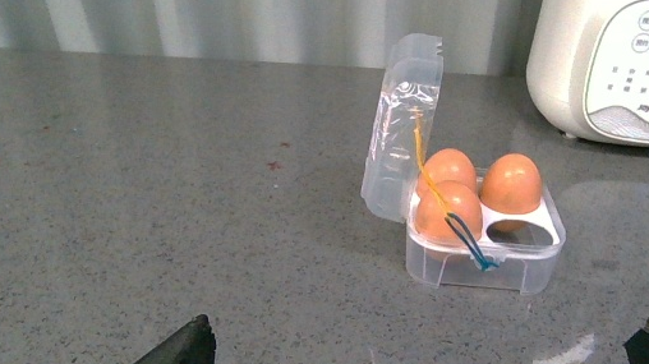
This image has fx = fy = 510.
Is the egg seen at (x=449, y=165) sitting left or right of the fingertips?
Options: right | left
right
Lateral offset direction of the box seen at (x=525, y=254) relative to the TCP: left or right?
Options: left | right
right
Is the egg seen at (x=449, y=165) beyond where the jaws end up after a 10 cm advance along their pointing direction?
Options: Yes | No
Yes
How far forward must the end effector still travel before its fingertips come level with the box?
Options: 17.6 cm | 41.1 cm | 26.9 cm
17.6 cm
